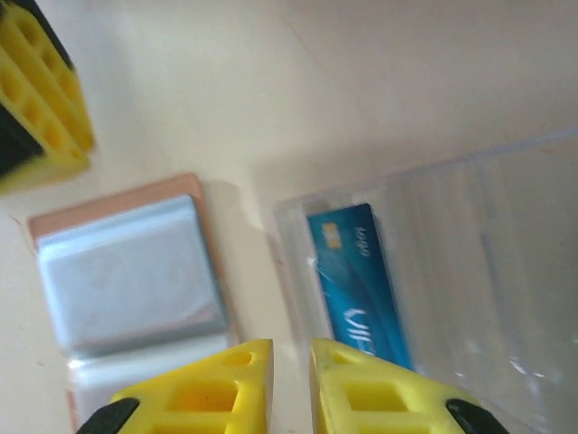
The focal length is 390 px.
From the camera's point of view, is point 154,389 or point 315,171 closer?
point 154,389

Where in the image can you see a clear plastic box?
[495, 249]

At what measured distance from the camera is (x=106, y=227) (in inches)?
7.97

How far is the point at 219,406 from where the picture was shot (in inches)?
2.82

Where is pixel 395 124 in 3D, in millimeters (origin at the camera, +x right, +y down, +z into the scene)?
(52, -45, 188)

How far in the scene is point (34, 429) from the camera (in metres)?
0.23

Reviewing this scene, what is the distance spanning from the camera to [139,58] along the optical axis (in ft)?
0.68

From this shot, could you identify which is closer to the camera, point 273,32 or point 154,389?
point 154,389

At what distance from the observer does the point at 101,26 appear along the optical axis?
0.21 meters

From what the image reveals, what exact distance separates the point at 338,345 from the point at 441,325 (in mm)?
123

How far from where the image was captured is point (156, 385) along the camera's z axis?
0.221 ft

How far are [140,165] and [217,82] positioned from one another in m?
0.06

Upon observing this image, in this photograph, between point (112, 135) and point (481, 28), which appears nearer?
point (481, 28)

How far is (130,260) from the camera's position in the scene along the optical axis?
0.650 ft

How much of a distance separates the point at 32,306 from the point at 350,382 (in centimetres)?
22.6

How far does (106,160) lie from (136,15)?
0.263 ft

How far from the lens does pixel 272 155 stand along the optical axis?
19.8 cm

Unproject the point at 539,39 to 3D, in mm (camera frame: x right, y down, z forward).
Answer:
(115, -81, 176)
